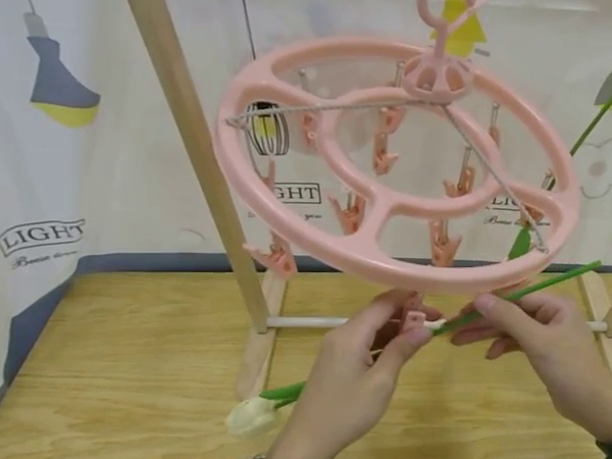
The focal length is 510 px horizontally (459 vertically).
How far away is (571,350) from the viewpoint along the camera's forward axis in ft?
0.972

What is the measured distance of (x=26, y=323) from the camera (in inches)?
27.07

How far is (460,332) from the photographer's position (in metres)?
0.370

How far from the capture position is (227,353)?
0.626 metres

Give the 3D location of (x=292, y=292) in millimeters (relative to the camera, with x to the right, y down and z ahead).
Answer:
(-16, 93, 698)

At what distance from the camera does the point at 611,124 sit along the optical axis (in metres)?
0.521

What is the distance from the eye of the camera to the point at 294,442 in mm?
316

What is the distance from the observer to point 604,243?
0.613m

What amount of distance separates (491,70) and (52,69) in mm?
391

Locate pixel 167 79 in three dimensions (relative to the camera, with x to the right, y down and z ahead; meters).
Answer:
(-0.088, -0.111, 0.398)

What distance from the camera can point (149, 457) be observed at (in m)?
0.541

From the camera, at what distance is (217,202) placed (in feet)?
1.586

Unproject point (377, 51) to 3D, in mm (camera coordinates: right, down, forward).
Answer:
(63, -168, 457)

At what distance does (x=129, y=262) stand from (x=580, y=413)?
602mm

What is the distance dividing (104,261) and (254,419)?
40.1 centimetres
